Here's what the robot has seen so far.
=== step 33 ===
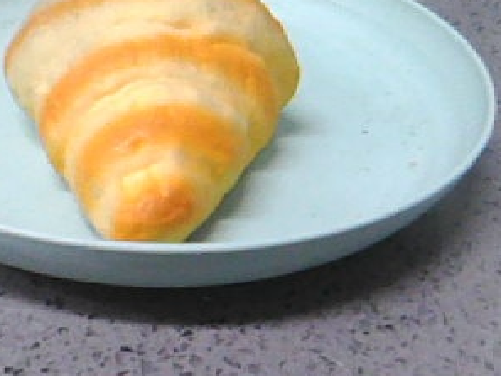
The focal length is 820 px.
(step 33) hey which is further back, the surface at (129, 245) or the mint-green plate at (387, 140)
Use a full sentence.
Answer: Of the surface at (129, 245) and the mint-green plate at (387, 140), the more distant from the viewpoint is the mint-green plate at (387, 140).
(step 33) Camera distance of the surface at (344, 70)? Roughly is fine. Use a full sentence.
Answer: The image puts the surface at (344, 70) at a depth of 301 millimetres.
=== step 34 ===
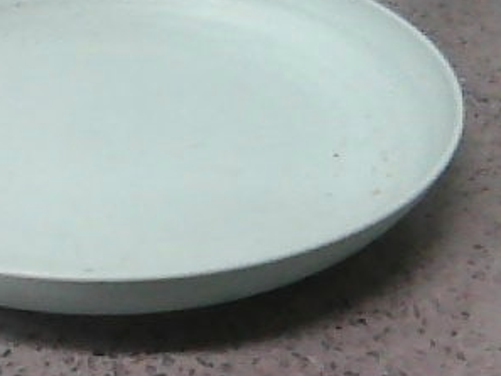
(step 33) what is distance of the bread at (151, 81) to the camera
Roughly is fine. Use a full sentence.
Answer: The depth of the bread at (151, 81) is 217 millimetres.
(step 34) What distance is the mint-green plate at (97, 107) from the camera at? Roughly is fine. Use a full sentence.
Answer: From the lens, the mint-green plate at (97, 107) is about 269 millimetres away.
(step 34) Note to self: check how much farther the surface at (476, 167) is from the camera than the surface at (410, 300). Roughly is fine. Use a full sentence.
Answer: The depth of the surface at (476, 167) minus the depth of the surface at (410, 300) comes out to 56 millimetres.
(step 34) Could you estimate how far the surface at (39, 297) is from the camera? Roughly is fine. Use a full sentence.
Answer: Looking through the camera, the surface at (39, 297) is about 170 millimetres away.
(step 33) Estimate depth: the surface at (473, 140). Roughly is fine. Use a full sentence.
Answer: The camera sees the surface at (473, 140) at a depth of 236 millimetres.
